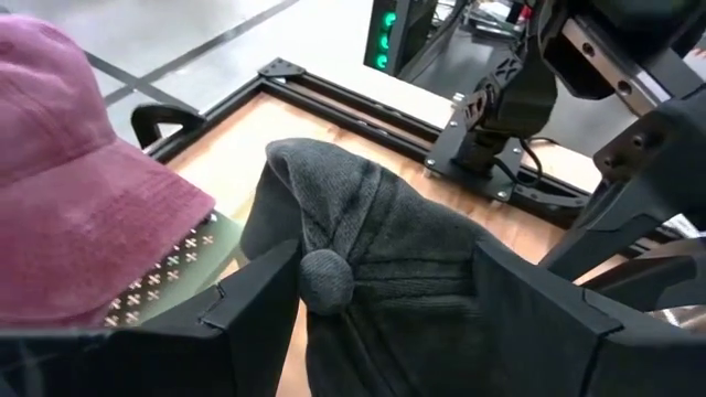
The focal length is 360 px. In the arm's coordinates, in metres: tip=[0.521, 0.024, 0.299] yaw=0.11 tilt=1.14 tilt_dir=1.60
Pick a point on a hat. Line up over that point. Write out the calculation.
Hat: pixel (99, 208)
Spot straight below the gripper: (381, 280)
Gap right in the picture ≈ -0.136 m
Gap up in the picture ≈ 0.065 m
Picture right, in the arm's axes = (cos(yaw), sin(yaw)) = (cos(0.11), sin(0.11)) = (0.994, 0.110)
Picture up, in the arm's axes = (-sin(yaw), cos(yaw)) = (-0.110, 0.994)
Move = gap right × picture right + gap up × picture up = -0.136 × (0.994, 0.110) + 0.065 × (-0.110, 0.994) = (-0.142, 0.050) m
Target = tip + move = (0.521, 0.024) + (-0.142, 0.050) = (0.379, 0.074) m
Distance to move = √((-0.142)² + 0.050²) = 0.151 m
Lined up to begin with (within 0.02 m)? 0.151 ≥ 0.02, so no
